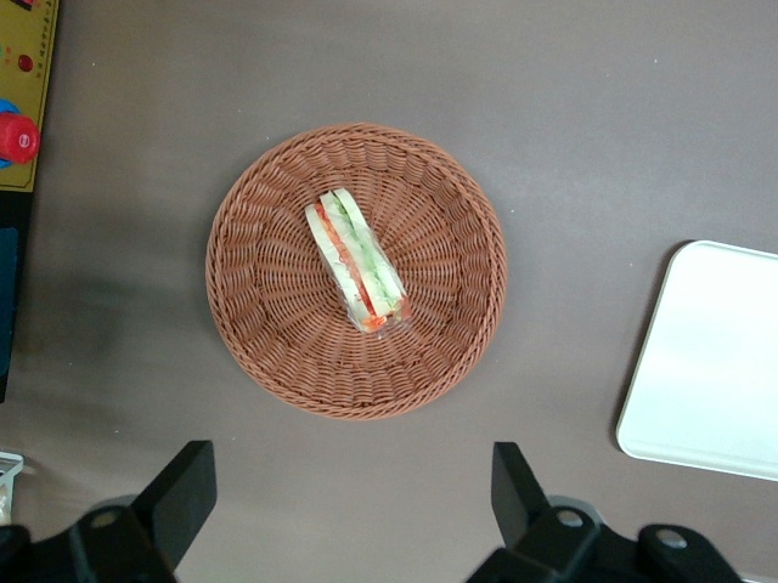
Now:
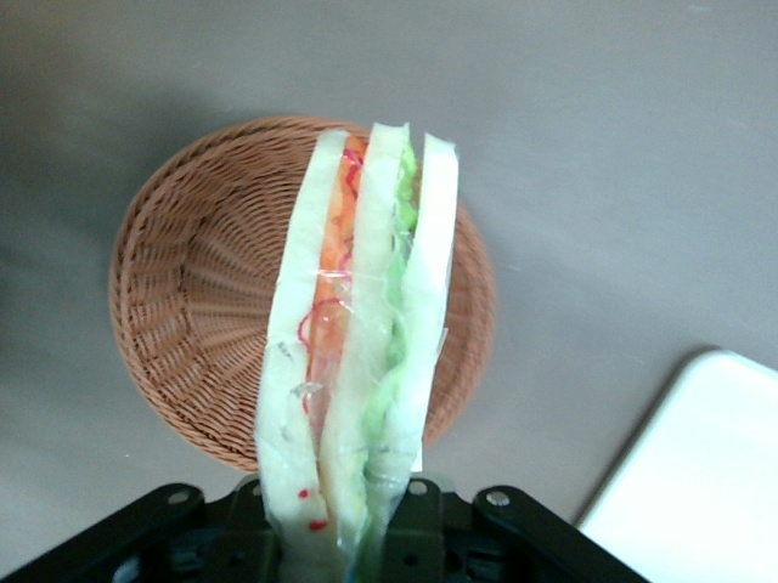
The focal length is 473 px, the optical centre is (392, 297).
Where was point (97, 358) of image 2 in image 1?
[197, 359]
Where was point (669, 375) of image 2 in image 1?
[660, 272]
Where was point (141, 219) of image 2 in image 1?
[223, 228]
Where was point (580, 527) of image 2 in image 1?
[622, 422]
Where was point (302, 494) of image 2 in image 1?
moved
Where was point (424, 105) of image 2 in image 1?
[415, 100]
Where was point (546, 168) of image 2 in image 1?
[518, 127]
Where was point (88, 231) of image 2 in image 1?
[176, 256]
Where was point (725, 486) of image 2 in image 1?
[734, 358]
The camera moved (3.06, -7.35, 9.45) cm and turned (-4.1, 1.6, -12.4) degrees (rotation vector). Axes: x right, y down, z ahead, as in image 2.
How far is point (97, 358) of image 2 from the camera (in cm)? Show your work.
In image 1: (197, 359)
Lens distortion: small
With the camera's turn undone = (197, 359) rotated by (4.1, -1.6, 12.4) degrees = (177, 281)
Disparity in x = 177 - 97 = 80 px
Pixels from centre = 177 - 392 = -215 px
Depth = (focal length * move right - pixels from centre * move ahead) / disparity = (473 * 3.06 - (-215) * 9.45) / 80 = (1447.38 - (-2031.75)) / 80 = 3479.13 / 80 = 43.5 cm
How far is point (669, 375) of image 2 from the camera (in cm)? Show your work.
In image 1: (660, 272)
Lens distortion: small
With the camera's turn undone = (660, 272) rotated by (4.1, -1.6, 12.4) degrees = (646, 295)
Disparity in y = 295 - 375 = -80 px
Pixels from centre = 295 - 297 = -2 px
Depth = (focal length * move down - pixels from centre * move ahead) / disparity = (473 * (-7.35) - (-2) * 9.45) / (-80) = (-3476.55 - (-18.9)) / (-80) = -3457.65 / (-80) = 43.2 cm
